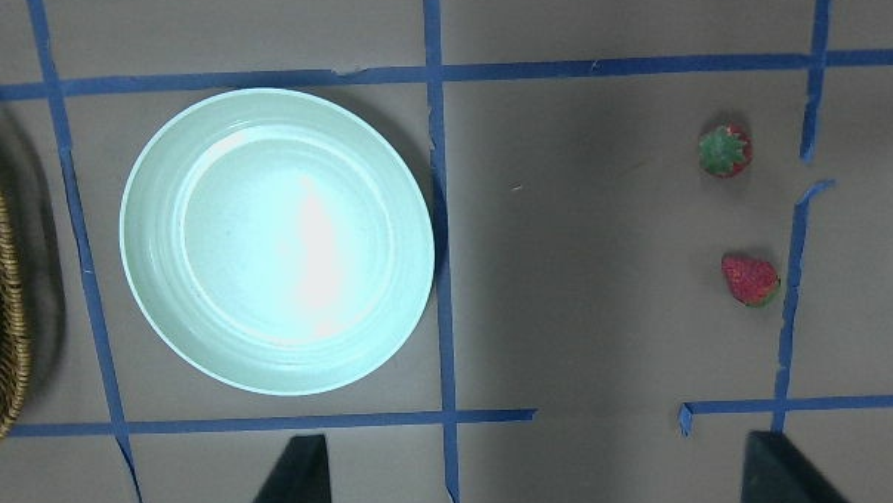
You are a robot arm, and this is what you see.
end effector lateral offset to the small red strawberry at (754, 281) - right 15.6 cm
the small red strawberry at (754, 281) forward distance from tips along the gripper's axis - 29.4 cm
